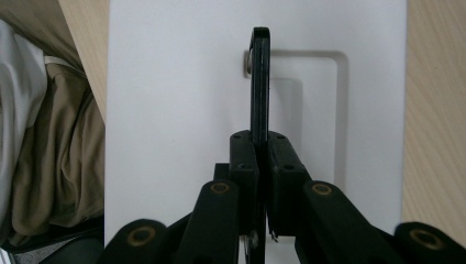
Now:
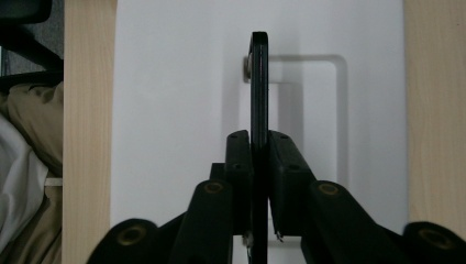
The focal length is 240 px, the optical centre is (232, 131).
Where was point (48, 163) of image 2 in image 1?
[40, 48]
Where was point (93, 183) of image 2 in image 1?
out of view
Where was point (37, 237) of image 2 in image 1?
[56, 117]
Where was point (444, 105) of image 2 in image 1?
out of view
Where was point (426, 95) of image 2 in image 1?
out of view
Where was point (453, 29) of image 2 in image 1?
out of view
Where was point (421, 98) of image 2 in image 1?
out of view
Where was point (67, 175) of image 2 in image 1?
[65, 0]
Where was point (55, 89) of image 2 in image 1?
out of view
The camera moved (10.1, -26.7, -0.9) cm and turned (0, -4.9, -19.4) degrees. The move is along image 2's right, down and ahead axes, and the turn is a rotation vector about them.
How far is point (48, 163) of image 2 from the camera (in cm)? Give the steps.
Same point in image 1: (40, 48)
Lens distortion: small
With the camera's turn undone = (40, 48) rotated by (0, 4.9, 19.4) degrees = (107, 0)
Disparity in y = 0 - 163 = -163 px
Pixels from centre = 0 - 131 = -131 px
Depth = (focal length × move down - pixels from centre × move ahead) / disparity = (240 × (-26.7) - (-131) × (-0.9)) / (-163) = (-6408 - 117.9) / (-163) = -6525.9 / (-163) = 40.0 cm
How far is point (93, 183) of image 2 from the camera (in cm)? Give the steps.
Same point in image 1: out of view, so can't triangulate
Depth by eye ≈ 30.3 cm
